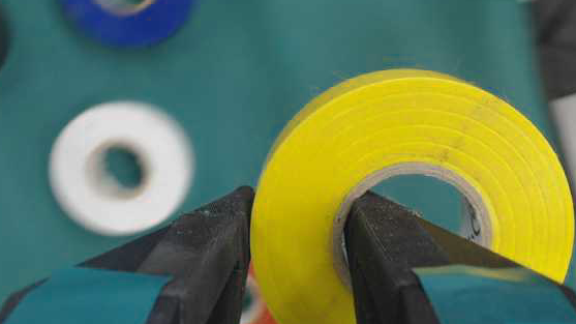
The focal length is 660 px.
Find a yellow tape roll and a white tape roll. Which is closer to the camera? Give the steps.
Yellow tape roll: pixel (384, 124), depth ~ 13.3 cm
White tape roll: pixel (91, 197), depth ~ 38.9 cm
Depths: 13.3 < 38.9
Closer: yellow tape roll
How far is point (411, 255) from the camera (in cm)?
10.6
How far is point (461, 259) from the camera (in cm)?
10.6
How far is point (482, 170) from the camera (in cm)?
13.5
